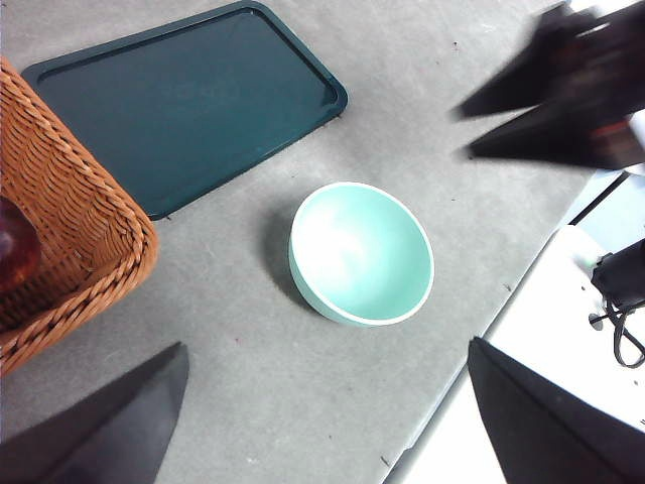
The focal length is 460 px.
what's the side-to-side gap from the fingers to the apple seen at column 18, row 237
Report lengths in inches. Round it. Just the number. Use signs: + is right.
-7
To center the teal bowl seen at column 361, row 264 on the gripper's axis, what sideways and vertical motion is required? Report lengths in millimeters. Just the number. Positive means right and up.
(27, -92)
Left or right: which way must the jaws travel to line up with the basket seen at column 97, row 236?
left
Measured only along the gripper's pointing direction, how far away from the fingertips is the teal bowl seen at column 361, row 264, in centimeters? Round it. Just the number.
27
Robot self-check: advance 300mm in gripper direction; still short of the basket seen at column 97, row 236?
no
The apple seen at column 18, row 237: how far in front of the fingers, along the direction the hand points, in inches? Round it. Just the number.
5
